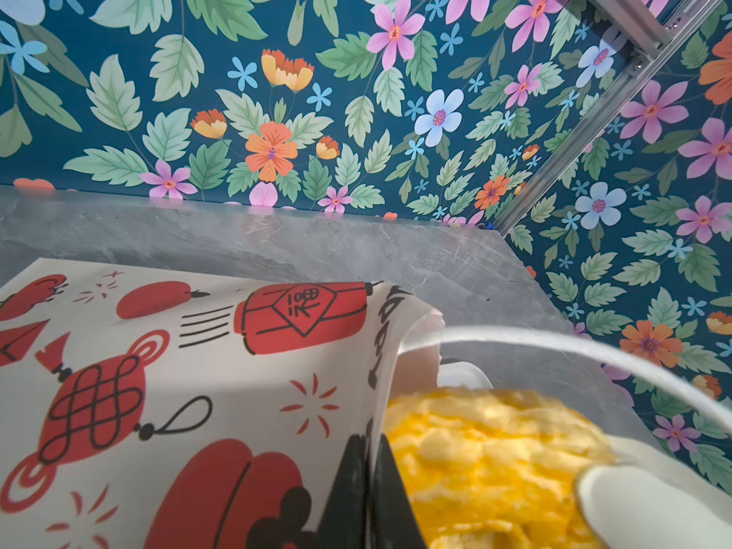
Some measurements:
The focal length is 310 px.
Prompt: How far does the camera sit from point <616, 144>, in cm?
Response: 59.0 cm.

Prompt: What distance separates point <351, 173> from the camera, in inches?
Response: 19.9 in.

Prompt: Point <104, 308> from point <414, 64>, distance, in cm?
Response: 42.8 cm.

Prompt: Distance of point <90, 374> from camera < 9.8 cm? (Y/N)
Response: N.

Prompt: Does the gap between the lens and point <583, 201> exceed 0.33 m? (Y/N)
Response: Y.

